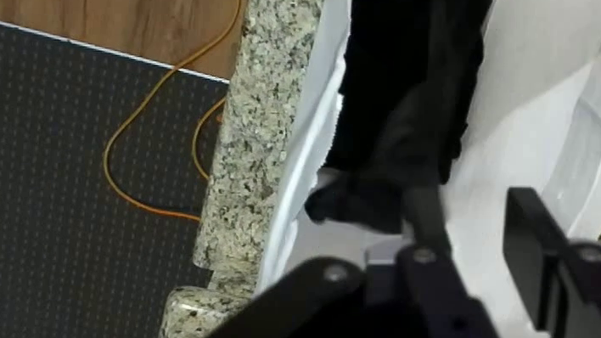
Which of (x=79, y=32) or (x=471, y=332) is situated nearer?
(x=471, y=332)

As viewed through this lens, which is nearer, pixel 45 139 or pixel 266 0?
pixel 266 0

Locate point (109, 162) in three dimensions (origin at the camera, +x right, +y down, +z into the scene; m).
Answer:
(-0.452, -0.015, 1.543)

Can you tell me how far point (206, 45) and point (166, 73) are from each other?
4.40 inches

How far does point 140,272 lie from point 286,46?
1.175 meters

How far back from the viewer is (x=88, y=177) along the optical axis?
5.109 feet

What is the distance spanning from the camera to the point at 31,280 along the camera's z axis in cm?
164.9

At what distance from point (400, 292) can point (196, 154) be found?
1.437 m

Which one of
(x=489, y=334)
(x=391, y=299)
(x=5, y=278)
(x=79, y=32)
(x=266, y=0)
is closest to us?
(x=489, y=334)

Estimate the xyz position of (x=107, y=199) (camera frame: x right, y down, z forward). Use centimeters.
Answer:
(-46.5, 7.6, 157.2)

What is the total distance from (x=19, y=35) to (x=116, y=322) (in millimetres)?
743

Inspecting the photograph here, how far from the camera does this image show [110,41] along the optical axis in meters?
1.472

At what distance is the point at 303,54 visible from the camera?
586 mm

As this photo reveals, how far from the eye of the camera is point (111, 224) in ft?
5.221

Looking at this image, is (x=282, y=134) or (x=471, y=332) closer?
(x=471, y=332)

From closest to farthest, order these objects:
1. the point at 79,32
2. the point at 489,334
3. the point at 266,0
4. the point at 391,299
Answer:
the point at 489,334
the point at 391,299
the point at 266,0
the point at 79,32

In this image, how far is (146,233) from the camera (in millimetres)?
1595

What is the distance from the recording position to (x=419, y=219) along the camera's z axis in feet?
0.486

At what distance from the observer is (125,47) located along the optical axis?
147.5 centimetres

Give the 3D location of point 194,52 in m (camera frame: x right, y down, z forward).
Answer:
(-0.238, -0.267, 1.458)

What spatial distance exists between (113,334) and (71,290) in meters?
0.156

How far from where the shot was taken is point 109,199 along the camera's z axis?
1.572m

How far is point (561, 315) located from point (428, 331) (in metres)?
0.047
